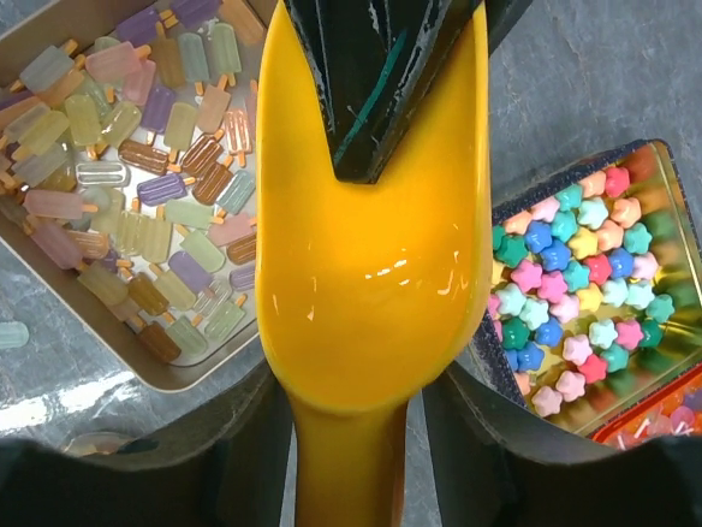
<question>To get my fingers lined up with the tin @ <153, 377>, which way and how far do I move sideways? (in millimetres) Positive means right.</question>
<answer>-117</answer>
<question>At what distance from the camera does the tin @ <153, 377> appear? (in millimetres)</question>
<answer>262</answer>
